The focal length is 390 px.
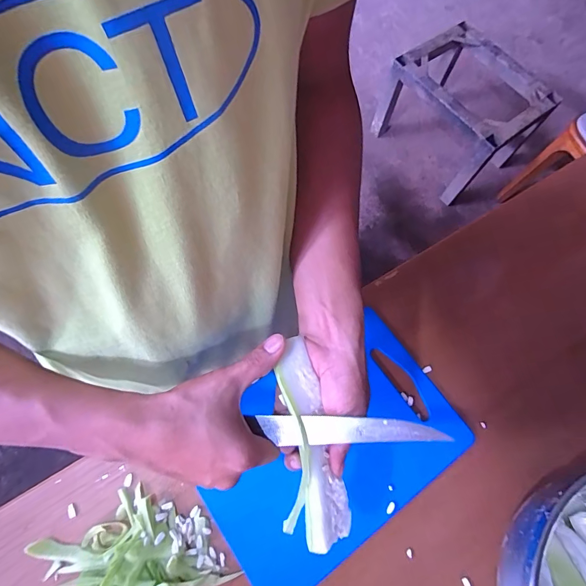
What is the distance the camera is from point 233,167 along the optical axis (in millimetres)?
222

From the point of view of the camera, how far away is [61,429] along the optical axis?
28.4cm

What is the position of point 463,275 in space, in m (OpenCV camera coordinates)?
(0.277, -0.029, 0.629)

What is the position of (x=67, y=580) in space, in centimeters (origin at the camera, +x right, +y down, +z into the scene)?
(-26.4, 33.7, 45.4)

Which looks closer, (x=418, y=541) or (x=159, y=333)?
(x=159, y=333)

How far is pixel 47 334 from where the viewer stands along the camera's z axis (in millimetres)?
284

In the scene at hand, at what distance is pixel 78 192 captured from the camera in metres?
0.19

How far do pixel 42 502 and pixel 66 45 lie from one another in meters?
0.53

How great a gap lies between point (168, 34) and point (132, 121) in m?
0.04

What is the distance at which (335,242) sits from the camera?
34.3cm

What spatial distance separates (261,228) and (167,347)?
12.7 cm

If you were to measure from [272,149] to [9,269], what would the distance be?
16.3 centimetres

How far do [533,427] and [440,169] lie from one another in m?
1.52

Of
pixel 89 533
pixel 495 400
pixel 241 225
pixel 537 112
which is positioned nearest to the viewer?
pixel 241 225

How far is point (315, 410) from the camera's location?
341mm

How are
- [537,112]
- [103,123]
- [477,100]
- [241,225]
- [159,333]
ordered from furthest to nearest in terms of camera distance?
[477,100] > [537,112] > [159,333] > [241,225] > [103,123]

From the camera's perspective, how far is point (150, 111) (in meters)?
0.17

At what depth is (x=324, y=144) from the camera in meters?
0.34

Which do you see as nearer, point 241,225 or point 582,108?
point 241,225

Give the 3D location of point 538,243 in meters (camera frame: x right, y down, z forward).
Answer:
(0.423, -0.084, 0.666)

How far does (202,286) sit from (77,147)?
0.13m

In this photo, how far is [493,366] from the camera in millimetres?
576

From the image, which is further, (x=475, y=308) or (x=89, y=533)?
(x=475, y=308)
